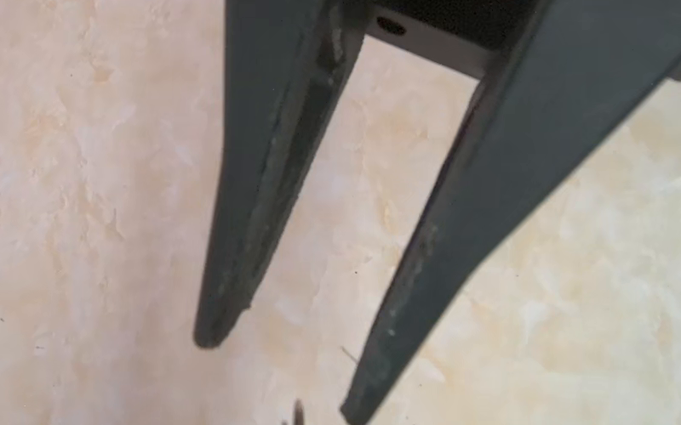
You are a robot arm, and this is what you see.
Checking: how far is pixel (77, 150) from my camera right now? Somewhere near 47.0 cm.
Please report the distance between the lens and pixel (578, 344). Estimated at 32.9 cm.
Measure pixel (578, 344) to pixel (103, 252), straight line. About 33.5 cm apart.
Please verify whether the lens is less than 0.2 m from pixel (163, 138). no
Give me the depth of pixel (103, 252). Estimated at 43.4 cm.
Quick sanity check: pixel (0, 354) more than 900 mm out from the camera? no
